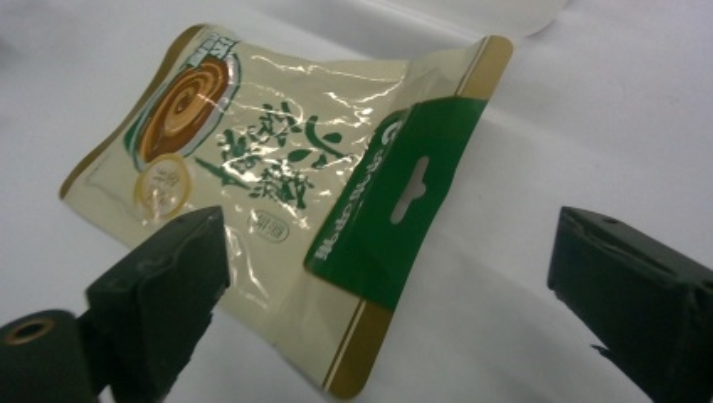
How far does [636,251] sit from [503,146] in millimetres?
88

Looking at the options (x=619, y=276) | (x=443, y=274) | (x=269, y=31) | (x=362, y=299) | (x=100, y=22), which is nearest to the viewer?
(x=619, y=276)

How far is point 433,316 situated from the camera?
12.4 centimetres

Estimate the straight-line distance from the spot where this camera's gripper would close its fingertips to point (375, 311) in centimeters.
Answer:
2.7

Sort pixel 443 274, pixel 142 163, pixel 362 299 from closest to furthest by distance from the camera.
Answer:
pixel 362 299 < pixel 443 274 < pixel 142 163

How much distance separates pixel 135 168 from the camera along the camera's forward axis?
16.4cm

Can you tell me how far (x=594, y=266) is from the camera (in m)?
0.075

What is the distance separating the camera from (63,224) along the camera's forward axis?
0.559ft

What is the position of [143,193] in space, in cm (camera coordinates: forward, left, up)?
(15.8, 9.2, 0.3)

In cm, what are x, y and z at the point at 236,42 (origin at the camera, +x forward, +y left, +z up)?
(18.1, 5.9, 7.9)

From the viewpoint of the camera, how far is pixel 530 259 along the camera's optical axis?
0.127 metres

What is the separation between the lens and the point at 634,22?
168mm

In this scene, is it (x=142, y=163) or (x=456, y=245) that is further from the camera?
(x=142, y=163)

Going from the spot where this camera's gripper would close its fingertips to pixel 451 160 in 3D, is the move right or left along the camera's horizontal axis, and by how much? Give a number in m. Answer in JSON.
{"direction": "right", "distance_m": 0.020}

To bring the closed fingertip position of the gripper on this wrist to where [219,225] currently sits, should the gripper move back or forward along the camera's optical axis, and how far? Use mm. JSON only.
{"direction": "back", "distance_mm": 25}

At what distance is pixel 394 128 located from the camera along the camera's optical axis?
0.472 feet

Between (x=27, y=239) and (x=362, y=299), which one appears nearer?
(x=362, y=299)

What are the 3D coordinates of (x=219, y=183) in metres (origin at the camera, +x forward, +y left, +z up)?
(0.152, 0.057, 0.007)

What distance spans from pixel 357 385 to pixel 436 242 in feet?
0.195

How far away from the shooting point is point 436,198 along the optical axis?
10.7cm

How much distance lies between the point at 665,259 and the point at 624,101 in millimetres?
114

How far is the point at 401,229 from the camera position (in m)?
0.109

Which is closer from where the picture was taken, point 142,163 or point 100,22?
point 142,163

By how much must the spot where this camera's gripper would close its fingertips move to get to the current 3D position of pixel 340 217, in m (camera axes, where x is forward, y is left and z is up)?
(0.023, 0.015, 0.000)

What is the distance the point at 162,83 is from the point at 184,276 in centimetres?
15.7

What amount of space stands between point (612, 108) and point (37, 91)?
309 millimetres

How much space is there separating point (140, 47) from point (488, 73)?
213 millimetres
